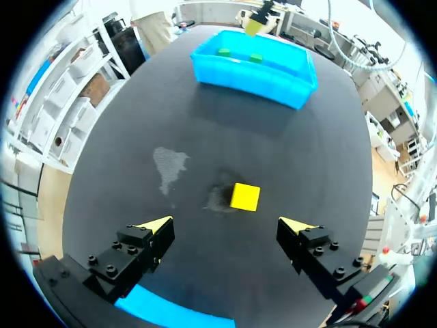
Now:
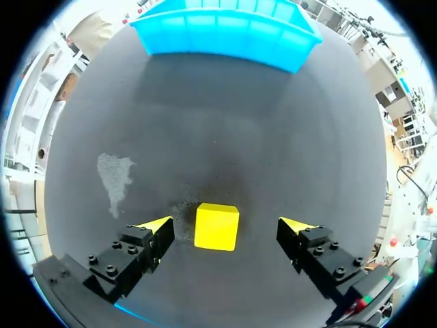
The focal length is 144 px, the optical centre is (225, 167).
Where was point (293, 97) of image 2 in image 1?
[296, 127]
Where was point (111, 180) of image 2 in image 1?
[167, 166]
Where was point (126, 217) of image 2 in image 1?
[176, 193]
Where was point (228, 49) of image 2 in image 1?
[256, 90]
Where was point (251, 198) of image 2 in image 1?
[265, 186]
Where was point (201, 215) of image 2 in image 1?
[239, 187]
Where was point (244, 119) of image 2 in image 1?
[263, 139]
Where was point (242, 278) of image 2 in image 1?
[255, 246]
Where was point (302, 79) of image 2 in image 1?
[303, 114]
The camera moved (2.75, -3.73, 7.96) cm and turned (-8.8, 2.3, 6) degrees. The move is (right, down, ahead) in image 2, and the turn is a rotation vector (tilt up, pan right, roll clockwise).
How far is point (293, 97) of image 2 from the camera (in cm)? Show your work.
Match in image 1: (296, 127)
Lens distortion: too large to triangulate
Estimated depth: about 14.6 cm
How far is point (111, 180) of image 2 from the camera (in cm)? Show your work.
Match in image 1: (167, 166)
Lens distortion: too large to triangulate
Estimated depth: about 12.2 cm
